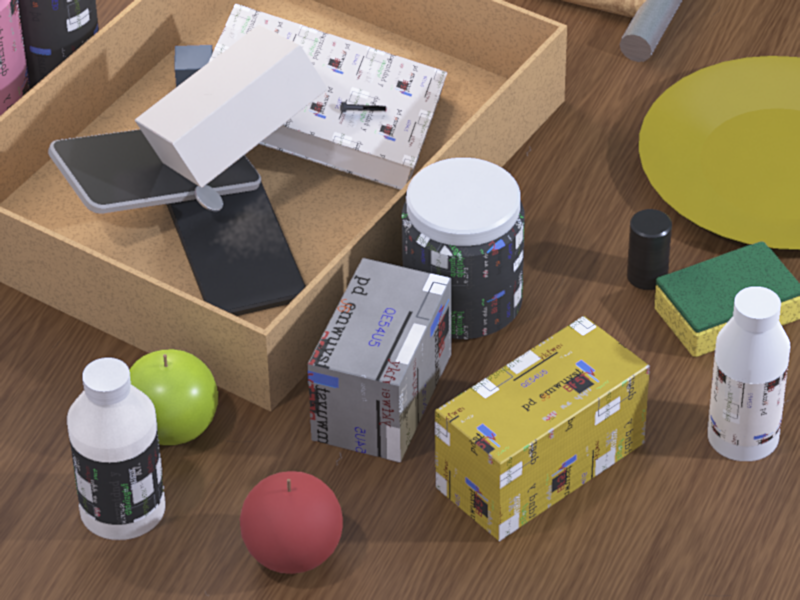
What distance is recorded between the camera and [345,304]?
1896 mm

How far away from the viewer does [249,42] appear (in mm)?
2035

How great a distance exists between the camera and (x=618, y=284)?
6.619ft

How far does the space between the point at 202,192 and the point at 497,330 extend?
24.6 centimetres

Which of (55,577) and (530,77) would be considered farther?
(530,77)

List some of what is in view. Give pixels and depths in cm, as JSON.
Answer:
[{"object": "phone", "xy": [134, 173], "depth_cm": 202.8}, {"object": "box", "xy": [380, 359], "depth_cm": 185.7}]

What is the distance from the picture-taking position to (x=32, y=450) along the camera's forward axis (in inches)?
75.04

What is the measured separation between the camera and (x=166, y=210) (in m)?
2.077

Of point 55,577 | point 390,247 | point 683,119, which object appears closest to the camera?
point 55,577

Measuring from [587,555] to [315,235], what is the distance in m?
0.364

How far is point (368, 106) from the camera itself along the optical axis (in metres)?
2.094

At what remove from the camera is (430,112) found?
83.24 inches

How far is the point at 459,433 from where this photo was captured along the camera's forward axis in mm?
1812

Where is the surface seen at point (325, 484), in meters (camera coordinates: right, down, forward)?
(-0.049, 0.122, 1.819)

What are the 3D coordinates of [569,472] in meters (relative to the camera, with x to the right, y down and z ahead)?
(0.114, 0.116, 1.855)

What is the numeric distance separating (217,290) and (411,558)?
0.284 m

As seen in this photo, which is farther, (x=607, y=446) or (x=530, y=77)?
(x=530, y=77)

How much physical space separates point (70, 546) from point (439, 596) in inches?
9.87
